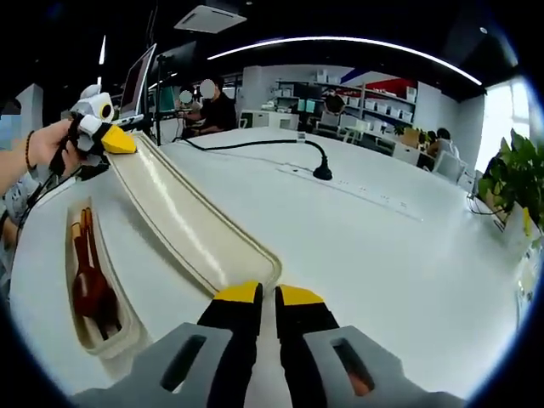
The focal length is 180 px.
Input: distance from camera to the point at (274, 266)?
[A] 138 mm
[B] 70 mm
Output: [A] 138 mm
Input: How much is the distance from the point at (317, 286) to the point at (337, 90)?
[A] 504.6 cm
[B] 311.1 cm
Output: [A] 504.6 cm
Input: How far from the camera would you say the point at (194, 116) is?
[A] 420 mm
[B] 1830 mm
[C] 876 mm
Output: [B] 1830 mm
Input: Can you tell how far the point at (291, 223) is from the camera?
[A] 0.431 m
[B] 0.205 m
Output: [B] 0.205 m
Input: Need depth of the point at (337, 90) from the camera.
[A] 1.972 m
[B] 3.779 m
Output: [B] 3.779 m
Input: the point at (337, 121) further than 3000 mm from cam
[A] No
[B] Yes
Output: [B] Yes
